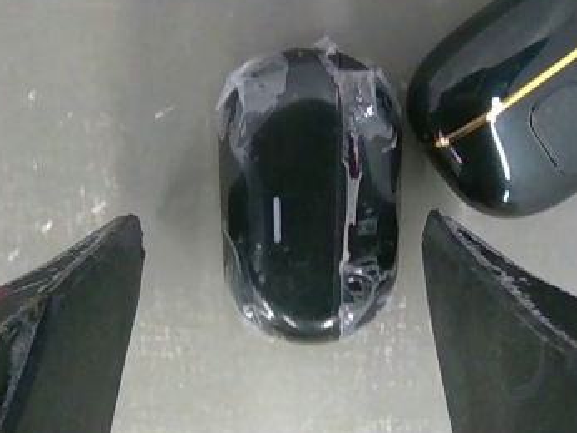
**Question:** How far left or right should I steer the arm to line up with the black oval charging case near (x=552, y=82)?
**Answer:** Right by 55mm

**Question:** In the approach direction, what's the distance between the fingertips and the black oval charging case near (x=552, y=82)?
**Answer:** About 13mm

